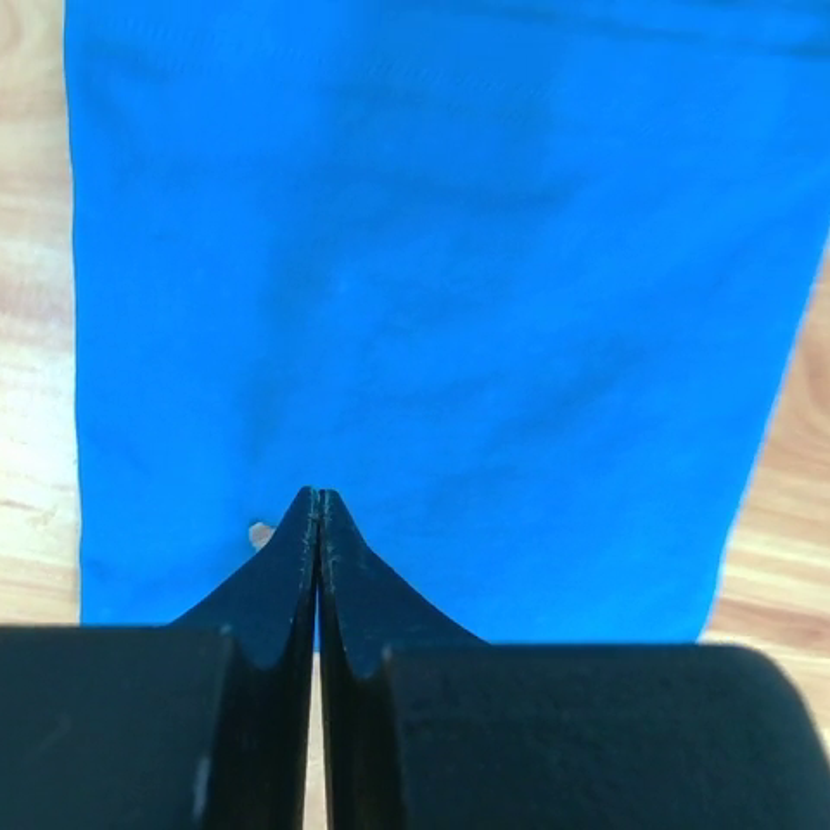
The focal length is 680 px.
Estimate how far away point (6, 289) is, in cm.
18.1
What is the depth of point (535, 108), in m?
0.167
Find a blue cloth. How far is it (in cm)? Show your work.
Location: (459, 263)
Edges: (76, 320), (798, 320)
Size in the image = 798 - 76 = 722 px
Physical size ≈ 20.0 cm
Depth = focal length · physical size / size in the image = 680 · 20.0 / 722 = 18.8 cm
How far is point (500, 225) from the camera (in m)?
0.174
